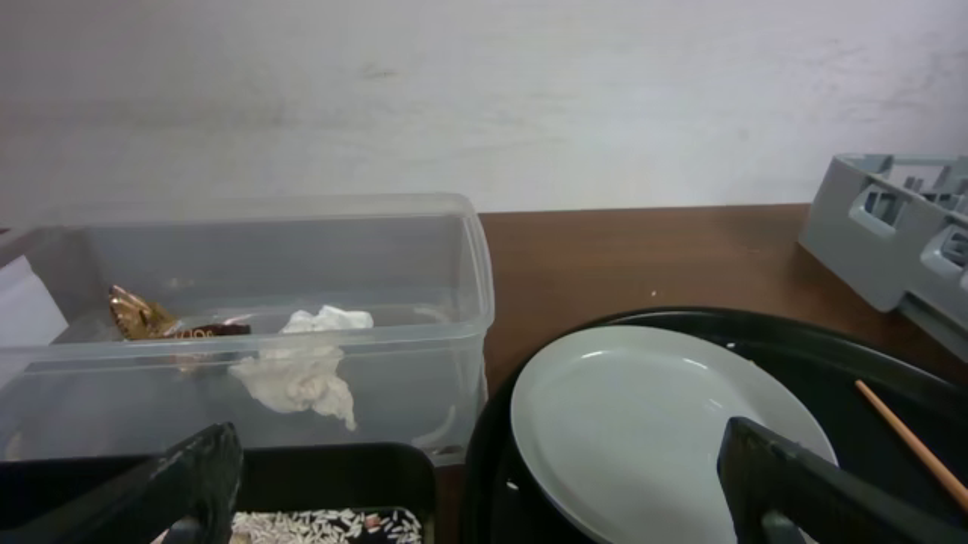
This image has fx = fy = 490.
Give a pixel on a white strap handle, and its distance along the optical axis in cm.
White strap handle not visible
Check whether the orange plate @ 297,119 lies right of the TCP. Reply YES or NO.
Not visible
